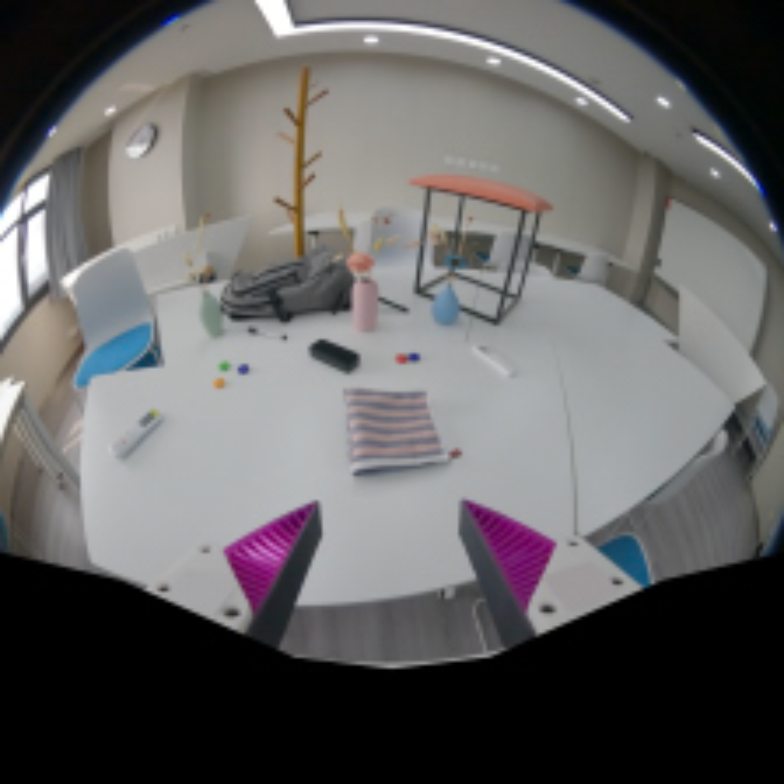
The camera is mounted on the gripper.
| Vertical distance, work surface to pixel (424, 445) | 1.9 cm. |
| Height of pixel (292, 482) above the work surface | 0.0 cm. |
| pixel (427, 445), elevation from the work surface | 1.9 cm. |
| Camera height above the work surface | 46.2 cm. |
